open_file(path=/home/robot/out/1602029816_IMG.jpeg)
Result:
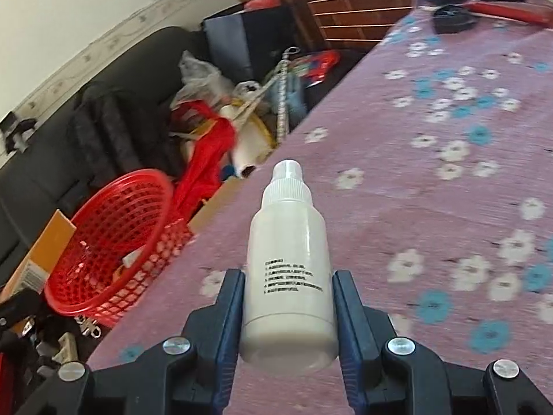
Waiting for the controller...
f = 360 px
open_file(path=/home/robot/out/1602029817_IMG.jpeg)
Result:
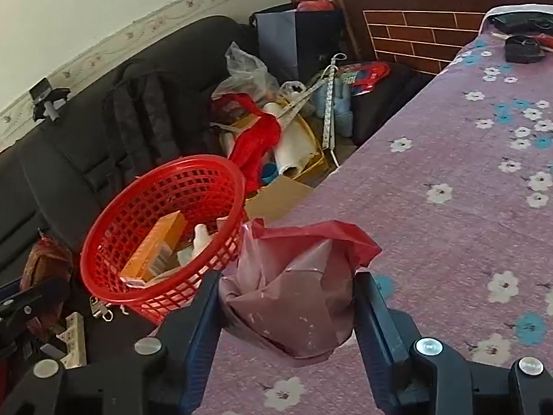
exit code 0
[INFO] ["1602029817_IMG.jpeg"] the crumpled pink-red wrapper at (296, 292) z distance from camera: 4 inches
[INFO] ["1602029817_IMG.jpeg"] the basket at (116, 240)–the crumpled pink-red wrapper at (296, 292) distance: 15 inches
